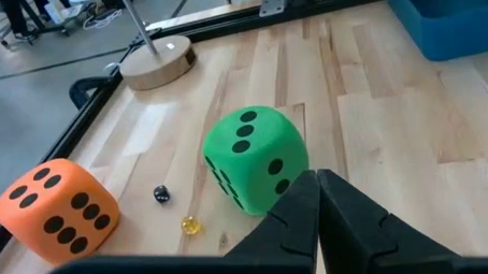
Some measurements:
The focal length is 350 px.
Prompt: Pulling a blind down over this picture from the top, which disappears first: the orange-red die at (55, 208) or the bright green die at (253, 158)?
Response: the bright green die

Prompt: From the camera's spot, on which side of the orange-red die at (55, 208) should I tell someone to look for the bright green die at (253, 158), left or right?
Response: right

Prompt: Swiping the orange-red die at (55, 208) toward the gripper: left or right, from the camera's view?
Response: right

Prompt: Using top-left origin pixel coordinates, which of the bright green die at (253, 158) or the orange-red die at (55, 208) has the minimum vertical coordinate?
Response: the bright green die

